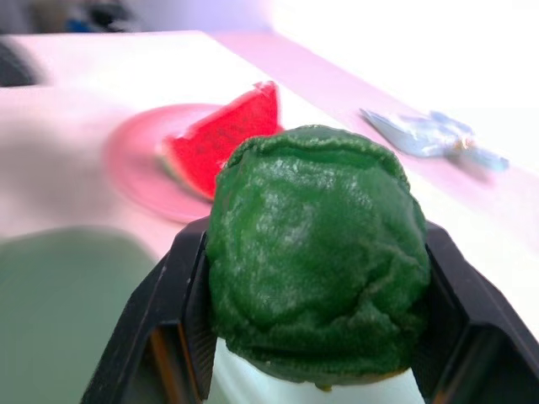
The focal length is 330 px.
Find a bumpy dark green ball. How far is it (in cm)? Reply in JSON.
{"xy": [316, 283], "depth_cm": 5.9}
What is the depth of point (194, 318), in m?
0.06
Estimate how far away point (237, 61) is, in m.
0.63
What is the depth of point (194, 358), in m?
0.06
